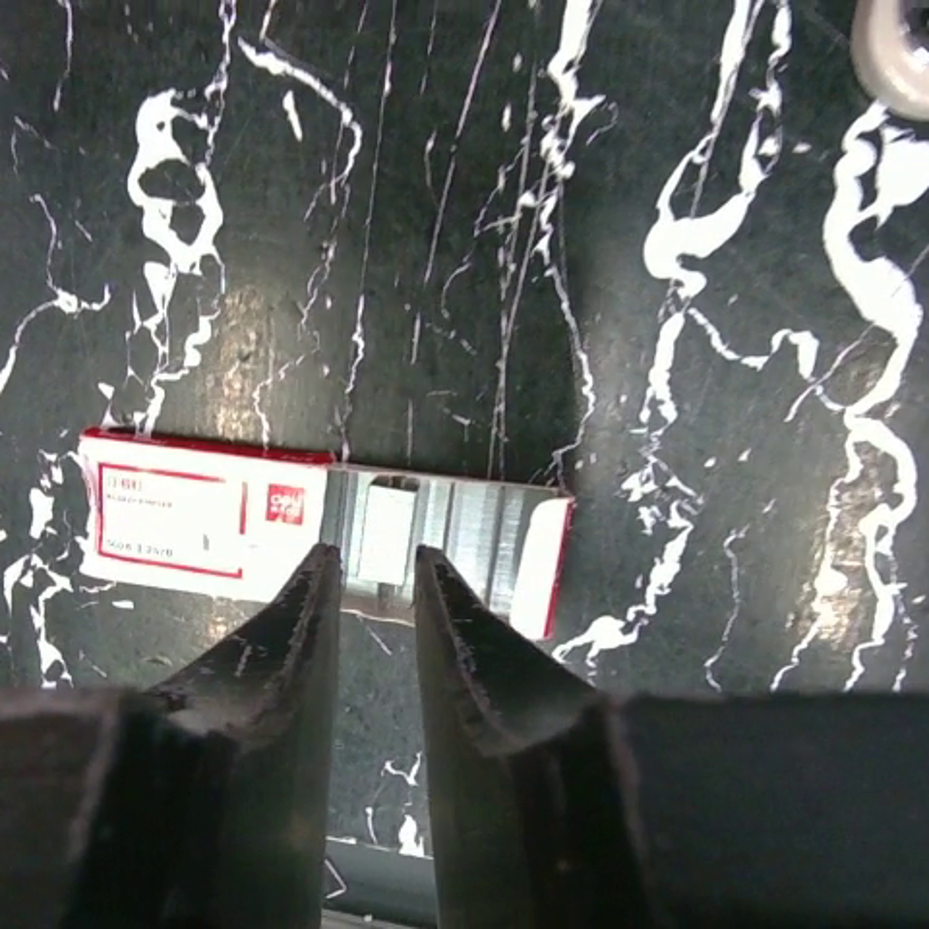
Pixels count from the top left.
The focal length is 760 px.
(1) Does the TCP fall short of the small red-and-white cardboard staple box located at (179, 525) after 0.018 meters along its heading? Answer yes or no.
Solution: Yes
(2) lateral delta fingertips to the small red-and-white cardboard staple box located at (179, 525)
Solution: Left 53 millimeters
